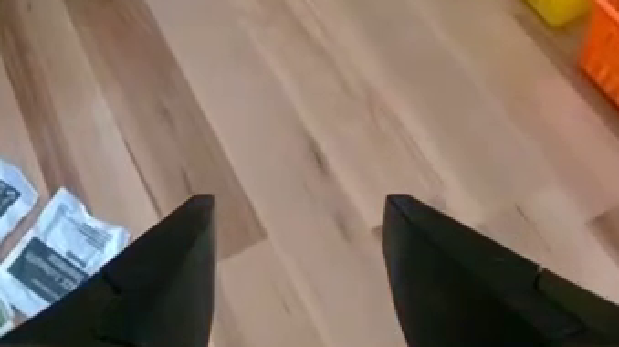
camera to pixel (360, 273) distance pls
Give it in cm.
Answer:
Roughly 28.1cm.
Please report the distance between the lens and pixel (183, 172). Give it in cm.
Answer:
Its depth is about 29.5cm.
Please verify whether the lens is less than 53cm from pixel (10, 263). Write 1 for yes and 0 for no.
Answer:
1
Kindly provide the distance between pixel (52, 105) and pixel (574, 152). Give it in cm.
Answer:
Best guess: 27.0cm.
